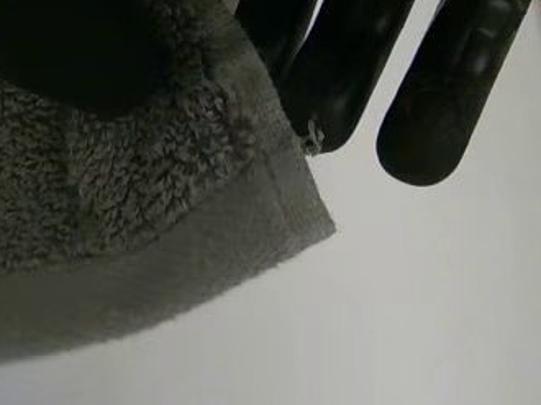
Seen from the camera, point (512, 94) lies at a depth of 55.6 centimetres.
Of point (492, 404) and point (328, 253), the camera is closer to point (328, 253).
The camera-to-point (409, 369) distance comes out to 36.7 centimetres.
